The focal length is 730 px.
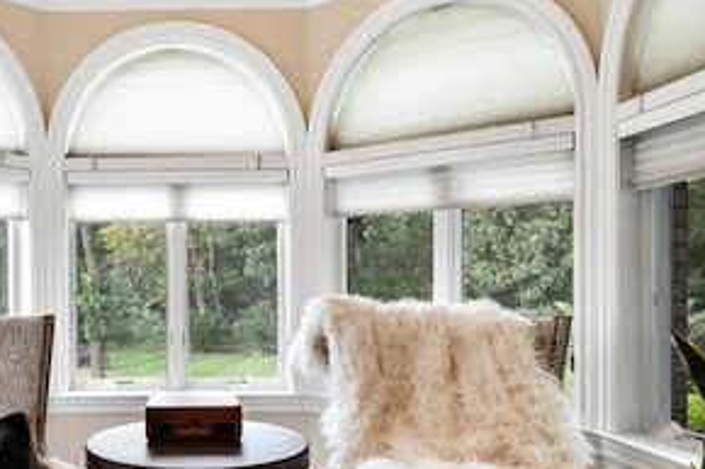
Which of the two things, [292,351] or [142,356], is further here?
[142,356]

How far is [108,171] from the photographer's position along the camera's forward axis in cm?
342

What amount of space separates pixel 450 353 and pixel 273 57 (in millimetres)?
1708

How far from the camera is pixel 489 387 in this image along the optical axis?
109 inches

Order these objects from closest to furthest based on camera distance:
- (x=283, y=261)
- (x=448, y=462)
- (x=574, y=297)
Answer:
(x=448, y=462), (x=574, y=297), (x=283, y=261)

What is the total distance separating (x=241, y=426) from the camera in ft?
8.43

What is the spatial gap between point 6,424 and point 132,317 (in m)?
1.16

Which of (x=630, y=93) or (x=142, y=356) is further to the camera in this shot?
(x=142, y=356)

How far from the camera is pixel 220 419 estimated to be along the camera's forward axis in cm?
248

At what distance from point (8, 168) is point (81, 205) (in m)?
0.40

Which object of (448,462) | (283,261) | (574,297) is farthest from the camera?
(283,261)

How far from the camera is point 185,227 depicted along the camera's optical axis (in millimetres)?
3624

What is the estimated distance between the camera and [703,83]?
2.56 m

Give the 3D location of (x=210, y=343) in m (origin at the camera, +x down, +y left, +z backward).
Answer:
(0.57, 0.74, -3.65)

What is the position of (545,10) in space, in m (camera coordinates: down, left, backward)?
(-0.87, -0.71, -3.17)

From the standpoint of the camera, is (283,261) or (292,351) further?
(283,261)

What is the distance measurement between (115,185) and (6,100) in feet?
2.17

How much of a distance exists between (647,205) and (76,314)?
8.23 feet

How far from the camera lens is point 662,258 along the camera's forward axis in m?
2.97

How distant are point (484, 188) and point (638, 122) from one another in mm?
672

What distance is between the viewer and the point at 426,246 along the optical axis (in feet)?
11.8

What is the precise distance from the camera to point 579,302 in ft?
10.1

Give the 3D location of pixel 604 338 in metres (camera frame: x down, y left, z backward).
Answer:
(0.40, -0.88, -2.94)
